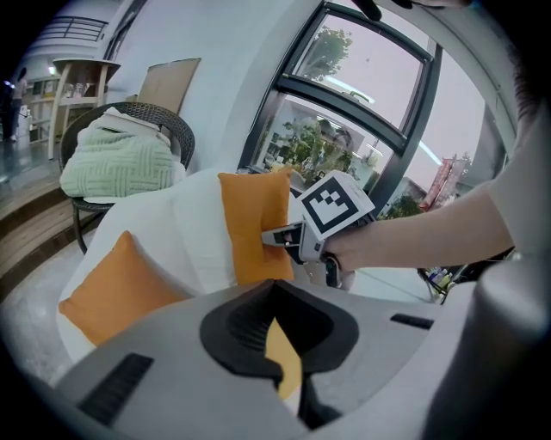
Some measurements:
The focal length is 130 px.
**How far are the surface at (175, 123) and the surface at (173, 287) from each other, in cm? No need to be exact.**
About 69 cm, straight-line.

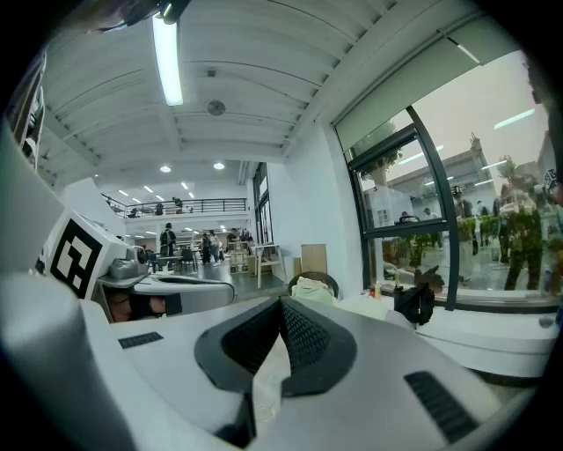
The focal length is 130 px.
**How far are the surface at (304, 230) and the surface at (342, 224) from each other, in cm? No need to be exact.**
About 81 cm, straight-line.

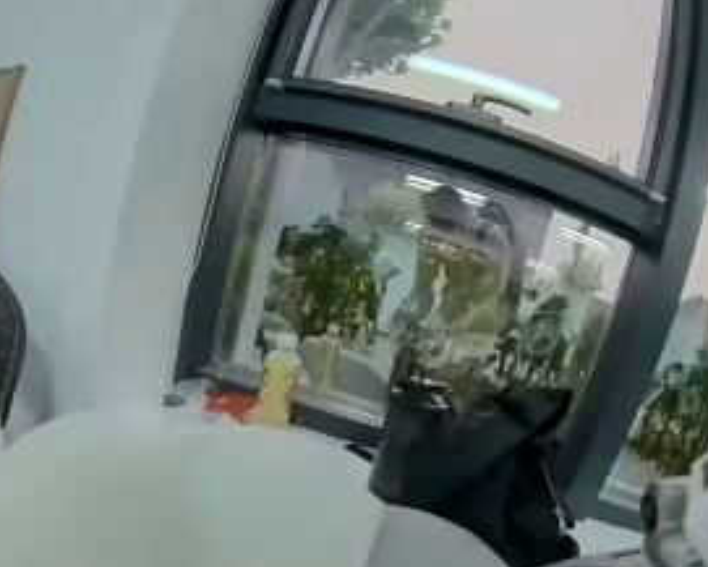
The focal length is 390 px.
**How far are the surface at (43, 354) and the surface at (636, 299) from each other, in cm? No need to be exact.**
About 114 cm, straight-line.

